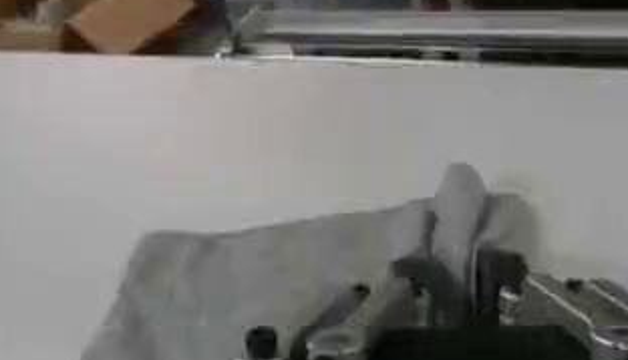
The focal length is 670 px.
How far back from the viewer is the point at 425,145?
0.280 m

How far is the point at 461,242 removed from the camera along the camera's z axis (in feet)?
0.756

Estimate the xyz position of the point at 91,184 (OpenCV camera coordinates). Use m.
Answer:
(-0.101, 0.001, 0.335)

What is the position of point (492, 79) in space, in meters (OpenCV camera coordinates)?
(0.082, -0.047, 0.299)

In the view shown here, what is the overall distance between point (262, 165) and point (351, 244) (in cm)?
7.2

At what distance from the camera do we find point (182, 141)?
0.339m

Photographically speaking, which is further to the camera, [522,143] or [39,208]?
[39,208]

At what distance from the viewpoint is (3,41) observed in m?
2.023

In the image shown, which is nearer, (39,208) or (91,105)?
(39,208)

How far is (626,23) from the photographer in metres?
0.957

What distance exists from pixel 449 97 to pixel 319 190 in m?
0.074

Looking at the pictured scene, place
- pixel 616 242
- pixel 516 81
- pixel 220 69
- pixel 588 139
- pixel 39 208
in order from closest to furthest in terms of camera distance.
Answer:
pixel 616 242 → pixel 588 139 → pixel 516 81 → pixel 39 208 → pixel 220 69

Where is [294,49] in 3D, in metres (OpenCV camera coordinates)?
(-0.033, -0.246, 1.270)

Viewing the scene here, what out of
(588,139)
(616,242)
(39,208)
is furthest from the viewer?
(39,208)

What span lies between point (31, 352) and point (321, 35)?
1001mm

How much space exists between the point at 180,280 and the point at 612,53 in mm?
899

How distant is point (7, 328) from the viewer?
0.917 feet

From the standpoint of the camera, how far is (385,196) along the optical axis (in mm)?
265

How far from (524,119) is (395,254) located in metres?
0.087

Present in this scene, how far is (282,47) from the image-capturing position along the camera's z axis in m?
1.297

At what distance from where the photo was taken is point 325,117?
1.043 ft

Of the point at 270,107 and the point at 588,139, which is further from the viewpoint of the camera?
the point at 270,107

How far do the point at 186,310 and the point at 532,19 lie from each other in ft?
3.041
